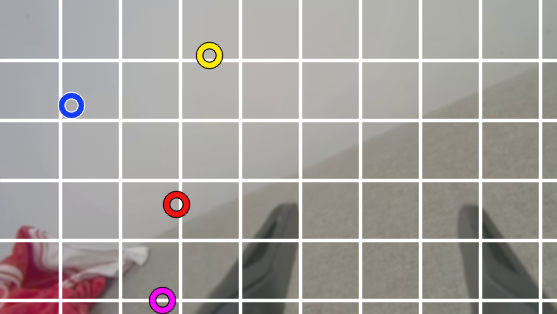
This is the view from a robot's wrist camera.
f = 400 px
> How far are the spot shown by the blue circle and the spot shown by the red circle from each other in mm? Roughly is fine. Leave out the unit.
231
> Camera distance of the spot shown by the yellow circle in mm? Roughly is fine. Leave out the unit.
630
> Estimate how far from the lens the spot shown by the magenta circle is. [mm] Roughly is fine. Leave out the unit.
418
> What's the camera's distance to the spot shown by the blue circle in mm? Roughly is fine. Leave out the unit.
732
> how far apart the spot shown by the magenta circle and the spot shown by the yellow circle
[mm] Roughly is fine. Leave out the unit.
355
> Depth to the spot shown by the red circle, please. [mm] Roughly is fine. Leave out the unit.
790
